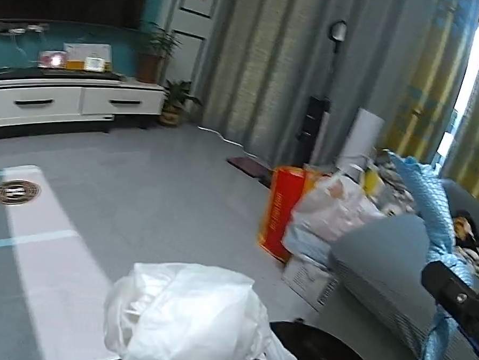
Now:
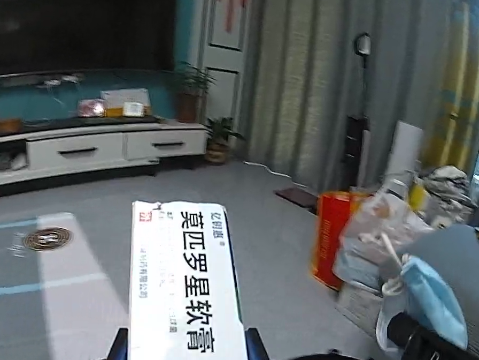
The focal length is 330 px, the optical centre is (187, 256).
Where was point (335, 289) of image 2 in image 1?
[282, 260]
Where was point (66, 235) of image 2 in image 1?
[33, 188]
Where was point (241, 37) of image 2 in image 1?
[213, 4]
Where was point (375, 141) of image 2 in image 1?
[333, 123]
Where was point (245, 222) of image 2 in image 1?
[195, 185]
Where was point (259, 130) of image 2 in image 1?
[217, 97]
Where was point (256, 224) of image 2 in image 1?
[207, 189]
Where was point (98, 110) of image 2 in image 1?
[58, 62]
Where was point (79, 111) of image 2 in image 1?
[39, 62]
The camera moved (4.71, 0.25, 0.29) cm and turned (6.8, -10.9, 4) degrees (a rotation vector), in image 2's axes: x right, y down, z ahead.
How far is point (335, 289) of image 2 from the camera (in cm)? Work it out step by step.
Match in image 1: (282, 260)
Lens distortion: too large to triangulate
Estimated depth: about 118.2 cm
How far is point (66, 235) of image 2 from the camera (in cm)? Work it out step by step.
Match in image 1: (33, 188)
Lens distortion: too large to triangulate
Estimated depth: about 54.2 cm
